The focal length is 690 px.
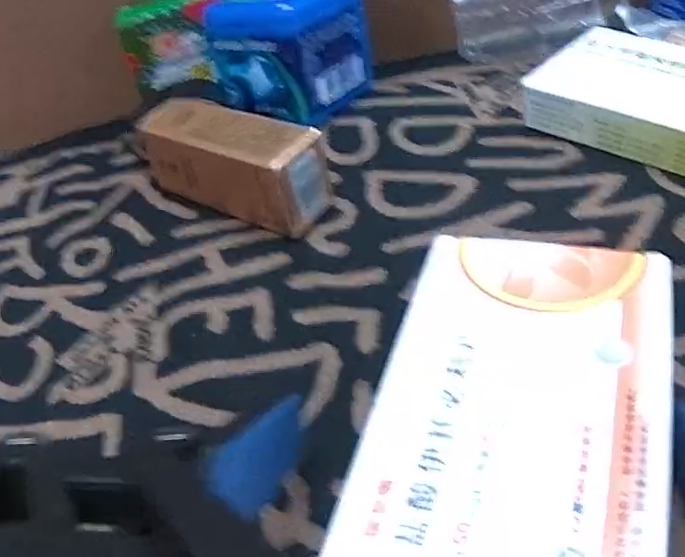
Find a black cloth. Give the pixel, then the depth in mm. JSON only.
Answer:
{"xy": [18, 280], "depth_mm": 259}

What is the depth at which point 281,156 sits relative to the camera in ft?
0.750

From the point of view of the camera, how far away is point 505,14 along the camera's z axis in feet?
0.994

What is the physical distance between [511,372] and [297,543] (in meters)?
0.067

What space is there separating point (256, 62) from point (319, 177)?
7.4 cm

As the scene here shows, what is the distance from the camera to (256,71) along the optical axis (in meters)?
0.286

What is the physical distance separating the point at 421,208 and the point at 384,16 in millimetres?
142

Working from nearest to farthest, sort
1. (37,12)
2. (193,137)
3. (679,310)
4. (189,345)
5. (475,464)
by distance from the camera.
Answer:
(475,464)
(679,310)
(189,345)
(193,137)
(37,12)

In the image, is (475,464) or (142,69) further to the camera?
(142,69)

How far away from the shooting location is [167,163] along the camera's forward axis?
0.880ft

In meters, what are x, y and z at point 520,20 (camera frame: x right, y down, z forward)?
(0.082, -0.124, 0.304)

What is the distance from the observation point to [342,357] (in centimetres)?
19.8

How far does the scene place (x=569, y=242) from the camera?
0.707 ft

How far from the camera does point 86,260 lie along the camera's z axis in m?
0.261

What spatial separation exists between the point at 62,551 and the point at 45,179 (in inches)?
11.13

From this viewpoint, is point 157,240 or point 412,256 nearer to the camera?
point 412,256

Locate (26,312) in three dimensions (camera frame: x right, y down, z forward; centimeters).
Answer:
(-12.2, 1.4, 24.3)

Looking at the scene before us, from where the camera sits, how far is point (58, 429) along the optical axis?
198 mm
